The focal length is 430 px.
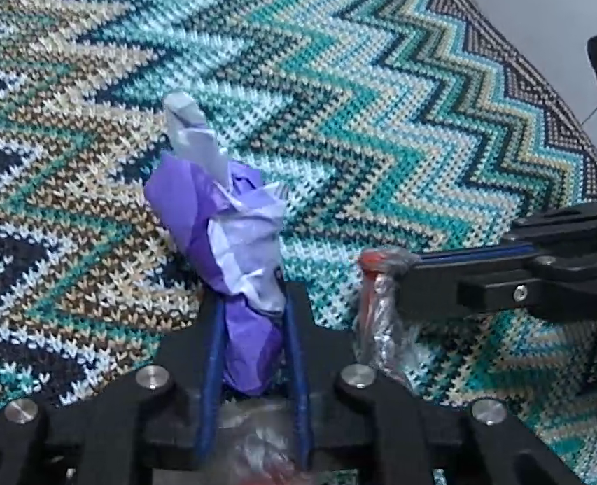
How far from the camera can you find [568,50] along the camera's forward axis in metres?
0.58

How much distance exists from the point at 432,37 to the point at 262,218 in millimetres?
233

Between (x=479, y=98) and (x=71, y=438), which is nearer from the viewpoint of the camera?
(x=71, y=438)

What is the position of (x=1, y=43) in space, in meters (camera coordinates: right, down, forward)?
(-0.147, -0.095, 0.158)

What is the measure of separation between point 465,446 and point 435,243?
0.412 feet

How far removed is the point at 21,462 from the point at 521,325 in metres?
0.20

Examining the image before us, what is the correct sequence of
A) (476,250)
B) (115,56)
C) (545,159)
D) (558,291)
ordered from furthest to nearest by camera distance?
1. (545,159)
2. (115,56)
3. (476,250)
4. (558,291)

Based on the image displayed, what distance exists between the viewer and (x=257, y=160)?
0.575 feet

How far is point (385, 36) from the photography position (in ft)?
0.83

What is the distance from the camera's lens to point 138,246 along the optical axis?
5.66 inches

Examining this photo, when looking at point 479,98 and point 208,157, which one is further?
point 479,98

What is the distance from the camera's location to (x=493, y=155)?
0.23 m

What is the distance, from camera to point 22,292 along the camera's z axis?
12.2 cm

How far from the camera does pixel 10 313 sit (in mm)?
118

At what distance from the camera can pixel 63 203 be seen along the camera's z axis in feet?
0.46

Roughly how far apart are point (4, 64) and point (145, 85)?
73 mm

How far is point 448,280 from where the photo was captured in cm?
13.2

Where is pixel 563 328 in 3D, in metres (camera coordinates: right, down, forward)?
(0.138, 0.049, 0.191)

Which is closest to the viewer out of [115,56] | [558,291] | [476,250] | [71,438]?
[71,438]

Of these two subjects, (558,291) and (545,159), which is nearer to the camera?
(558,291)

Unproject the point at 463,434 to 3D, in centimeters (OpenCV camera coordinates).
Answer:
(3.2, 3.8, 7.3)

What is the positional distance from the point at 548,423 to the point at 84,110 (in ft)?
0.82
